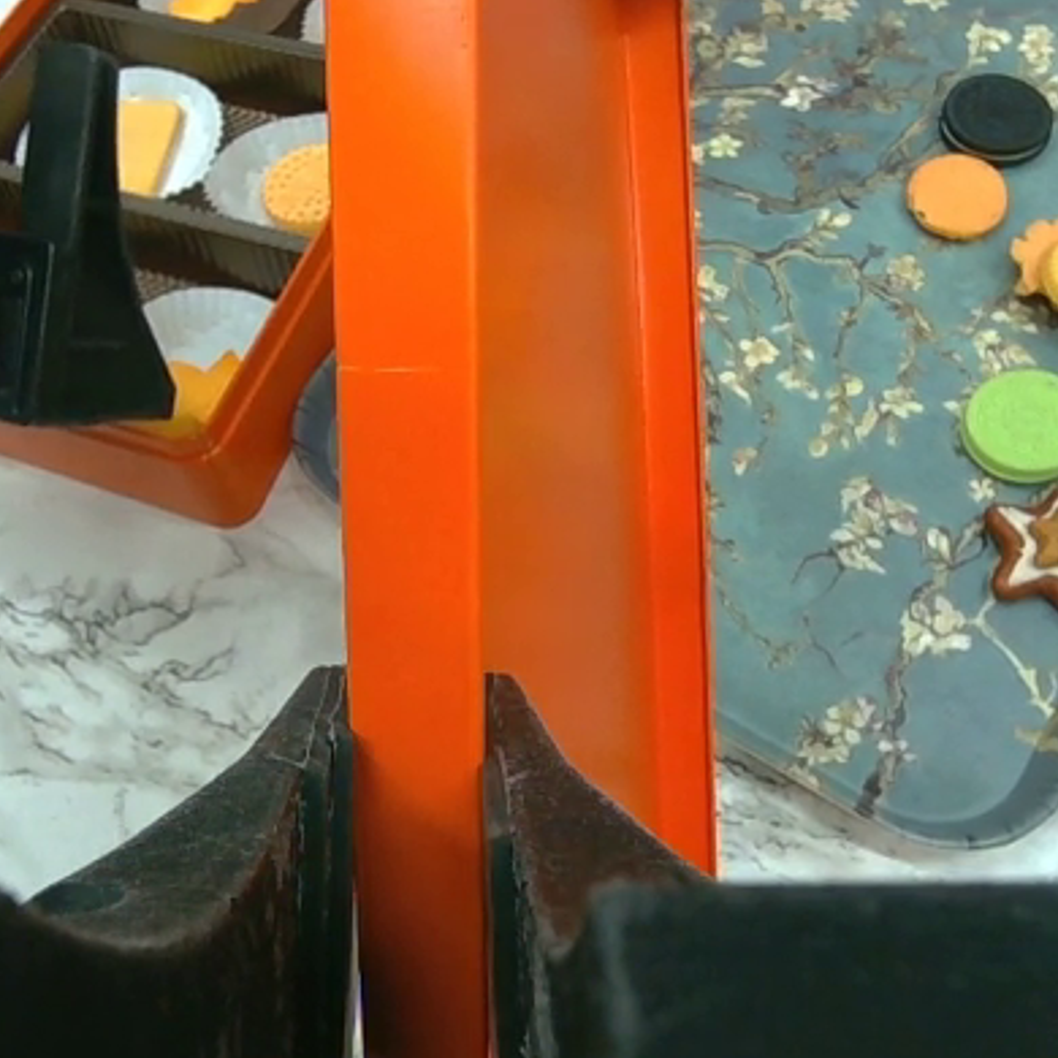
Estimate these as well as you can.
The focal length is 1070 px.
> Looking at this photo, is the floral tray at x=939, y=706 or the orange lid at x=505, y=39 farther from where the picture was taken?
I'd go with the floral tray.
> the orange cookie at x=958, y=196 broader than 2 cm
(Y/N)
Y
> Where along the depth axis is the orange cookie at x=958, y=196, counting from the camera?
I'd estimate 442 mm.
